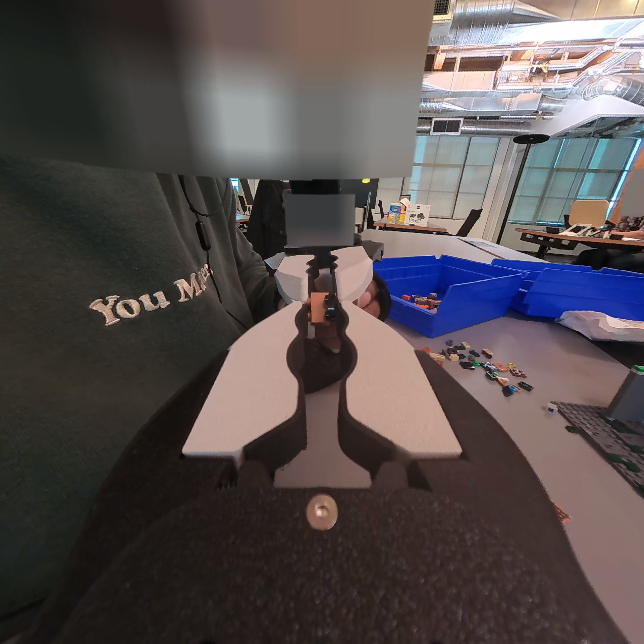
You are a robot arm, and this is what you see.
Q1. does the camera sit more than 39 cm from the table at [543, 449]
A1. nope

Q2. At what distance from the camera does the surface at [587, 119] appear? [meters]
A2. 4.30 m

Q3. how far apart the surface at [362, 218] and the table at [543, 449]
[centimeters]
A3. 365 cm

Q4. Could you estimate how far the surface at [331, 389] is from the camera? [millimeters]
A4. 332 mm

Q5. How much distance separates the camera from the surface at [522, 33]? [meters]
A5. 2.71 m

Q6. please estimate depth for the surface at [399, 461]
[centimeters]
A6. 6 cm

